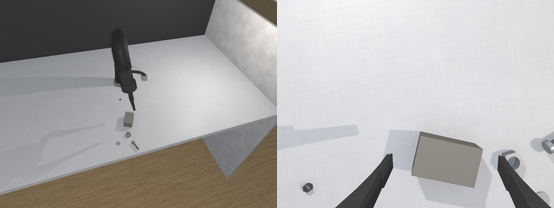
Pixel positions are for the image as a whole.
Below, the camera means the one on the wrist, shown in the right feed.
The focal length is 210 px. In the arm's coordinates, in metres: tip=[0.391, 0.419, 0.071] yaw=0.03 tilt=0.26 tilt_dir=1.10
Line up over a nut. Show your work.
Nut: at (517, 160)
Spot straight below the gripper: (435, 141)
Gap right in the picture ≈ 0.111 m
Gap up in the picture ≈ -0.031 m
Picture right, in the arm's axes = (cos(yaw), sin(yaw)) = (cos(0.03), sin(0.03)) = (1.000, 0.030)
Picture up, in the arm's axes = (-sin(yaw), cos(yaw)) = (-0.030, 1.000)
Move = gap right · picture right + gap up · picture up = 0.111 · (1.000, 0.030) + (-0.031) · (-0.030, 1.000) = (0.112, -0.028) m
New position = tip + move = (0.391, 0.419) + (0.112, -0.028) = (0.503, 0.391) m
Length of the move = √(0.112² + (-0.028)²) = 0.115 m
Lined up before the move (within 0.02 m)? 0.115 ≥ 0.02, so no
